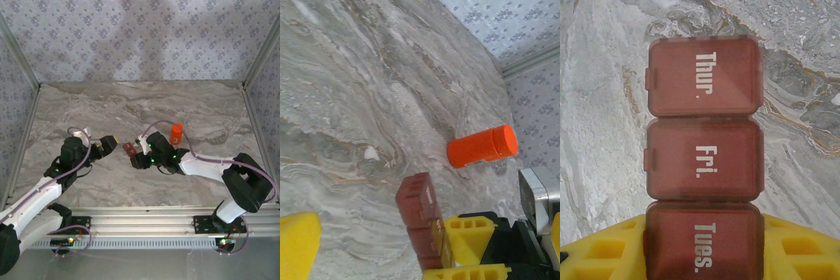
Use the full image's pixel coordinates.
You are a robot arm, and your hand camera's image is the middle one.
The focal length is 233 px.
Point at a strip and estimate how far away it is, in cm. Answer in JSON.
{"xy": [417, 200], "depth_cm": 15.9}
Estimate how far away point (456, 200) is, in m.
0.397
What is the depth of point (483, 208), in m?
0.463
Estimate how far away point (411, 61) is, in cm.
40.4
